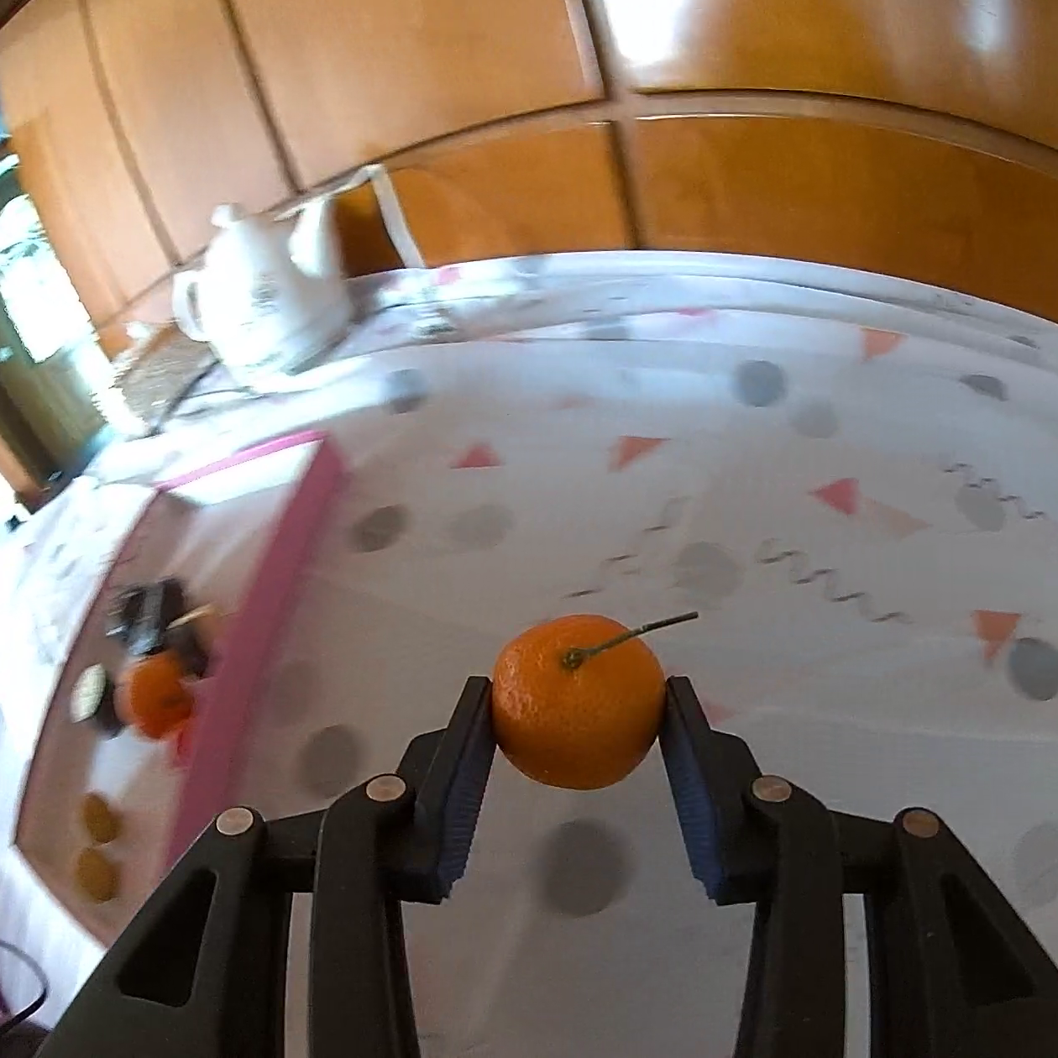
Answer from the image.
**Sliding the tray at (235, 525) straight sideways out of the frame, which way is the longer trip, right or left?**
right

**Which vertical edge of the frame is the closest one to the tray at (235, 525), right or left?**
left

